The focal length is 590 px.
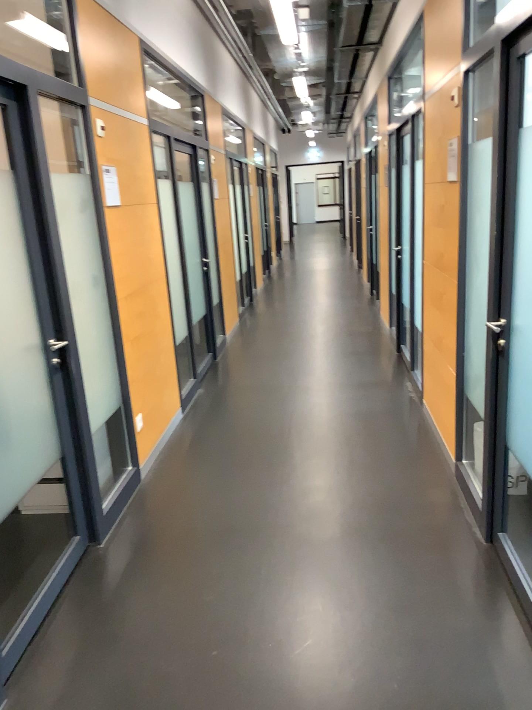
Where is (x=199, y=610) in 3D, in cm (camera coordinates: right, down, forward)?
(-26, 105, 234)

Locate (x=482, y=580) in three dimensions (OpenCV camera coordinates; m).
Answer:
(0.88, 0.94, 2.39)

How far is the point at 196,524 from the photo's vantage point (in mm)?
2973

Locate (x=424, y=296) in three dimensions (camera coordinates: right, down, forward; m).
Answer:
(0.96, -0.30, 3.56)

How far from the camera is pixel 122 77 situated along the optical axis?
347cm

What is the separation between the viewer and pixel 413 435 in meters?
3.83

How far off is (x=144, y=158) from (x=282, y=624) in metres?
2.98

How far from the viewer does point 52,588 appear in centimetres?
244

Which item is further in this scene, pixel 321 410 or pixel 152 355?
pixel 321 410

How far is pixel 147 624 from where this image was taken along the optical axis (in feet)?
7.50

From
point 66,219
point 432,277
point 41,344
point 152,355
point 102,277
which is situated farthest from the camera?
point 152,355

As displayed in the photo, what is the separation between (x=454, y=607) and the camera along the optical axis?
2.26m

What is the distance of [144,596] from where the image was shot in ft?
8.03

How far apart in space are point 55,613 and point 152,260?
7.56ft

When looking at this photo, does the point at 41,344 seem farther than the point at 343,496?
No

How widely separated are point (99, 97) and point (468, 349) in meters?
2.25

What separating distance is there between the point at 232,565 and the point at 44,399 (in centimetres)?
109

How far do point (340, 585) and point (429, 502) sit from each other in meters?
0.81

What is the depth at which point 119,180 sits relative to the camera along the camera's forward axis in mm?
3373

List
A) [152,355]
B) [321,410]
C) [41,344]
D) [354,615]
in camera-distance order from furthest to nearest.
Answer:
[321,410], [152,355], [41,344], [354,615]

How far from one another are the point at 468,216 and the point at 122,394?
1940 mm

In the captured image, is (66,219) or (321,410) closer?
(66,219)

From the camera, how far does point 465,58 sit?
240 centimetres
